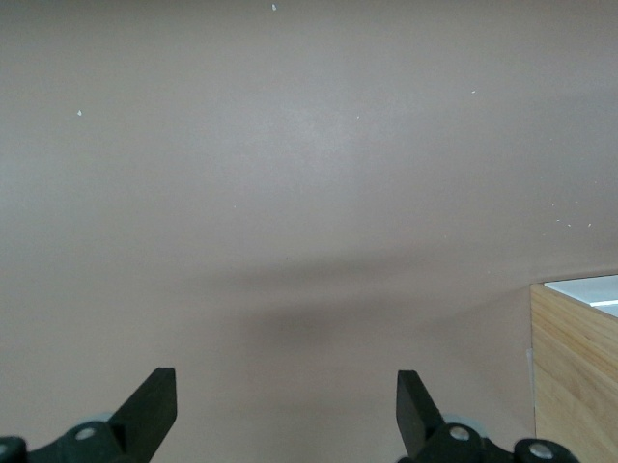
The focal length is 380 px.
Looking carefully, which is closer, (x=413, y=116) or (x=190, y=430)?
(x=413, y=116)

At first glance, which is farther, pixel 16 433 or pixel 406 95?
pixel 16 433

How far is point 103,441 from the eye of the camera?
0.100m

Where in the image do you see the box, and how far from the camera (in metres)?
(575,376), 0.482 metres

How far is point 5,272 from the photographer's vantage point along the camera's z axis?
0.574 metres

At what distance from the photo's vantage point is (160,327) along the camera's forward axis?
1.906 ft

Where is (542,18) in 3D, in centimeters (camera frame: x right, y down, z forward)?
(31.7, -29.9, 51.1)

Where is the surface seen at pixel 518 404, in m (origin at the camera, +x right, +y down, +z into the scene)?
(0.325, 0.267, 0.585)

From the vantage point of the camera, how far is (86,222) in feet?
1.844

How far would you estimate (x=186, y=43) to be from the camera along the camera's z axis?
1.725ft

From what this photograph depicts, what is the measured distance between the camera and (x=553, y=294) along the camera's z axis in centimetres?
51.1

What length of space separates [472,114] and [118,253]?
1.843 feet

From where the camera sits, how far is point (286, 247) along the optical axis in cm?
56.0

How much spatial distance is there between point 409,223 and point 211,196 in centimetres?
29.5

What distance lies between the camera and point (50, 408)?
1.977 feet

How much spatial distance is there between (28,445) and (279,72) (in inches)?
28.19

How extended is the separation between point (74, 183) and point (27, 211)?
0.087 m
